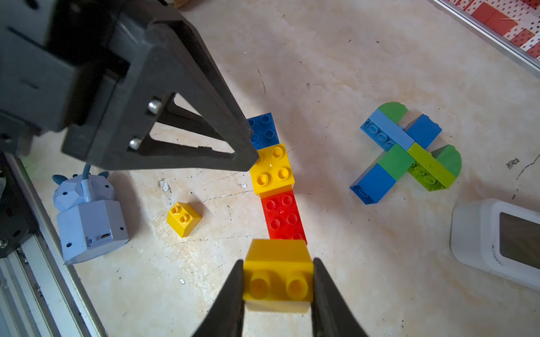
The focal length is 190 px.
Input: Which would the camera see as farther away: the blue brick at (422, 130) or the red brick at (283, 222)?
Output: blue brick
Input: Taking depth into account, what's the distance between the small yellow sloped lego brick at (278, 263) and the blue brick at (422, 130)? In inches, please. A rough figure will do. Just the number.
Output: 11
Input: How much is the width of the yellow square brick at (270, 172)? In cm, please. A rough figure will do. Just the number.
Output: 3
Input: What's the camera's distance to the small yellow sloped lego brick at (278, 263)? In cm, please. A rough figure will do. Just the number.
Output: 8
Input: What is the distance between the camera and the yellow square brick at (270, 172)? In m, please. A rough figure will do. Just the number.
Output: 0.14
